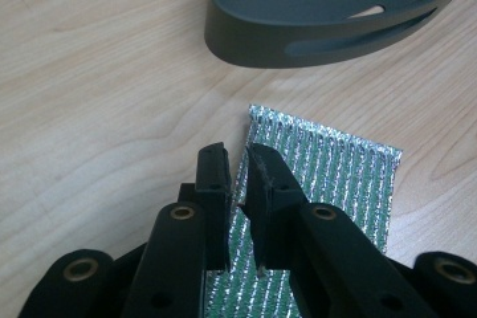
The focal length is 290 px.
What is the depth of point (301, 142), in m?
0.170
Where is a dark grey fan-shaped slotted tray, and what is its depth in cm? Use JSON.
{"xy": [300, 33], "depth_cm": 16.7}
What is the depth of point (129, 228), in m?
0.158
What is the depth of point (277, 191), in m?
0.078
